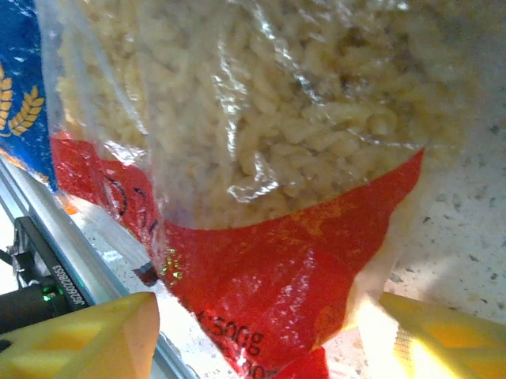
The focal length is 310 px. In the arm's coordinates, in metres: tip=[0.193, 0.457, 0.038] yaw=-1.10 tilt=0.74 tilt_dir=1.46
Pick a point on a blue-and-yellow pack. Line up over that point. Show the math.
Blue-and-yellow pack: at (24, 120)
Spot straight below the gripper: (258, 307)
Gap right in the image ≈ -0.147 m
Gap up in the image ≈ 0.069 m
Image right, in the arm's axes = (cos(yaw), sin(yaw)) = (cos(-1.10), sin(-1.10)) = (0.454, -0.891)
Image up, in the arm's axes = (-sin(yaw), cos(yaw)) = (0.891, 0.454)
Move = gap right × image right + gap up × image up = -0.147 × (0.454, -0.891) + 0.069 × (0.891, 0.454) = (-0.005, 0.162) m
New position = tip + move = (0.193, 0.457) + (-0.005, 0.162) = (0.188, 0.619) m
Length of the move = √((-0.005)² + 0.162²) = 0.162 m
Already lined up (within 0.02 m)? 0.162 ≥ 0.02, so no
